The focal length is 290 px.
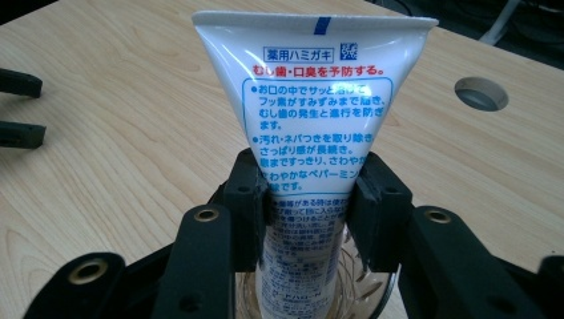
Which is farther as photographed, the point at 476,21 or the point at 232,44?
the point at 476,21

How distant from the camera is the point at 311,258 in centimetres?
9.0

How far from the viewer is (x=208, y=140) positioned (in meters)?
0.268

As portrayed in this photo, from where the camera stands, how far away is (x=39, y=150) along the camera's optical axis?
0.269 m

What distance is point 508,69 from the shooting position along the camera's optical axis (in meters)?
0.307

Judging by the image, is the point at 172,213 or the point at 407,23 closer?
the point at 407,23

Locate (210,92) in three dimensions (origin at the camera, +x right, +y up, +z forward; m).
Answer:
(-0.074, 0.071, 0.305)

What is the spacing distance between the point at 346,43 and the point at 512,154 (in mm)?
252

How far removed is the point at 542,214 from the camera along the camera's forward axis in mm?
216

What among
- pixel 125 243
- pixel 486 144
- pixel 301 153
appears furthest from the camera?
pixel 486 144

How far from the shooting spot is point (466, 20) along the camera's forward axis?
145.2cm

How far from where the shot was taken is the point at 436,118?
27.3 centimetres

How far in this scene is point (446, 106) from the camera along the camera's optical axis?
0.919 feet

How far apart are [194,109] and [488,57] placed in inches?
12.82

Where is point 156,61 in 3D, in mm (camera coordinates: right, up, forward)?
(-147, 114, 337)

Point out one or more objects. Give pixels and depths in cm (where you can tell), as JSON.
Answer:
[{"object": "clear glass mug", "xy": [362, 293]}, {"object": "white toothpaste tube", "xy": [313, 120], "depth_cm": 8.0}]

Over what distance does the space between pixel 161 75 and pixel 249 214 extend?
30.0 cm

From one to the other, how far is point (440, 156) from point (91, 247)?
290mm
